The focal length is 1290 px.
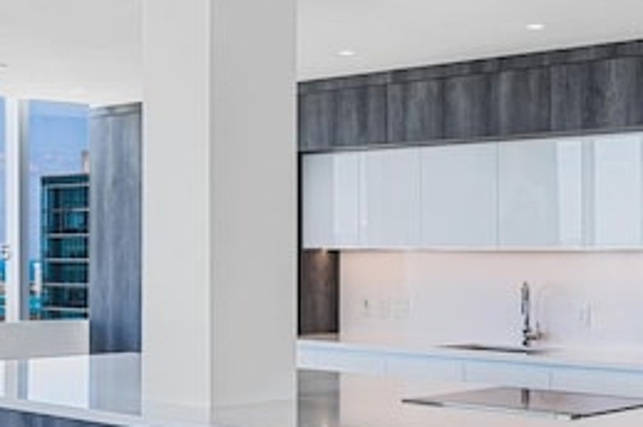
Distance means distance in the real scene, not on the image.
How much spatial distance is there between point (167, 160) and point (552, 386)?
2628mm

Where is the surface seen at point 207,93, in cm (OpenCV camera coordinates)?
(-36, -38, 422)

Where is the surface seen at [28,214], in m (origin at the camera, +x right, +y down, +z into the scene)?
(-1.97, 0.01, 9.14)

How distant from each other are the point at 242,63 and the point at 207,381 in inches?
40.9

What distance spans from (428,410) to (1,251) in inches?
221

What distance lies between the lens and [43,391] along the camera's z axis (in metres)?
4.57

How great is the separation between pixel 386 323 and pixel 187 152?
3.66m

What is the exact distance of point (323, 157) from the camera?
25.0ft

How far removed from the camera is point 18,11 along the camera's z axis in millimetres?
5374

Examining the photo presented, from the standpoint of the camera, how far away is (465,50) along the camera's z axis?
6.24 metres

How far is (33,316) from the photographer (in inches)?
360

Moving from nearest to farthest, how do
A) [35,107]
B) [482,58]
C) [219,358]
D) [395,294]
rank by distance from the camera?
[219,358], [482,58], [395,294], [35,107]

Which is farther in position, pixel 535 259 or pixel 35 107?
pixel 35 107

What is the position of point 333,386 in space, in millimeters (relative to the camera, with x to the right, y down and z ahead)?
(47, 627, 4719)

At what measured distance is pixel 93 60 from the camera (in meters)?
6.67

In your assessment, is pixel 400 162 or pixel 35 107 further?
pixel 35 107

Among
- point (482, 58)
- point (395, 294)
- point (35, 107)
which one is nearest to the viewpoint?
point (482, 58)

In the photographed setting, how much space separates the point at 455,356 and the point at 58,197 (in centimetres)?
371

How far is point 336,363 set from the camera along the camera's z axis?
7.35 m

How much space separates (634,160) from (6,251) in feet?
15.5

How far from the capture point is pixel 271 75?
14.5 ft

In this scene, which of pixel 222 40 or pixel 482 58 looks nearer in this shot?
pixel 222 40

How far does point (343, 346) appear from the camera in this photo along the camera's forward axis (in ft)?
23.7
